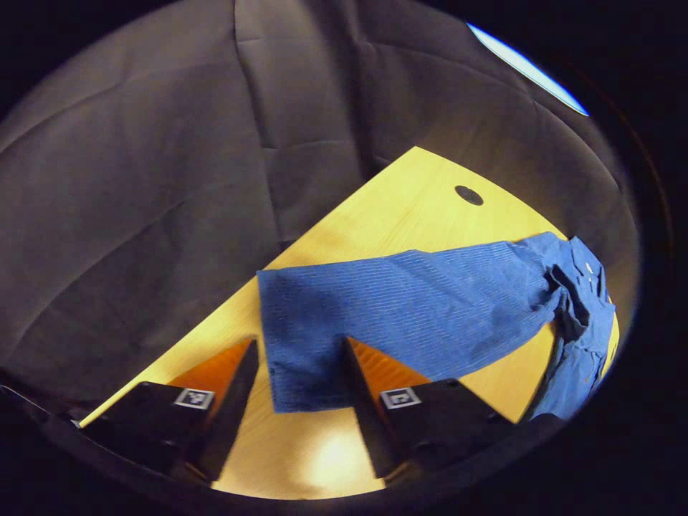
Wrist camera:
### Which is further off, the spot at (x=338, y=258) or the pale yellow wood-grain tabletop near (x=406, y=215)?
The pale yellow wood-grain tabletop near (x=406, y=215) lies farther out.

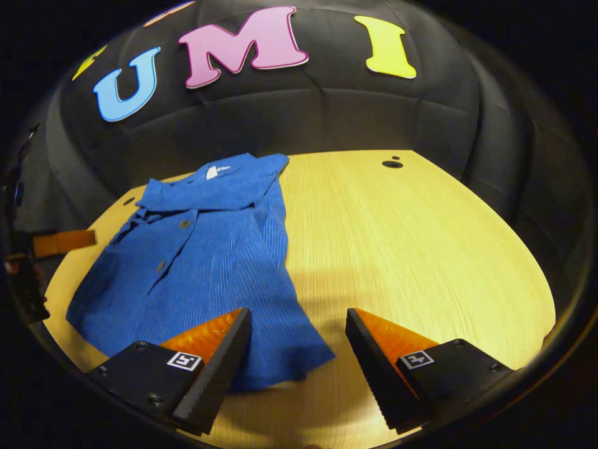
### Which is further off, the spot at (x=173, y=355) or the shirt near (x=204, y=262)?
The shirt near (x=204, y=262) lies farther out.

